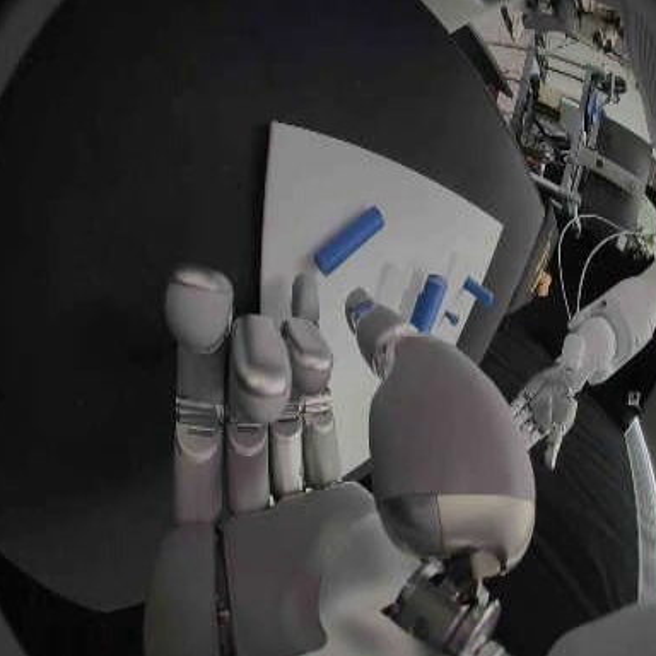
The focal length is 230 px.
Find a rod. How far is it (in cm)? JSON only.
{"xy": [347, 240], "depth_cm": 14.1}
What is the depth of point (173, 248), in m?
0.098
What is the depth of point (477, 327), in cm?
48.3
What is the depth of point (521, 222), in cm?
37.0
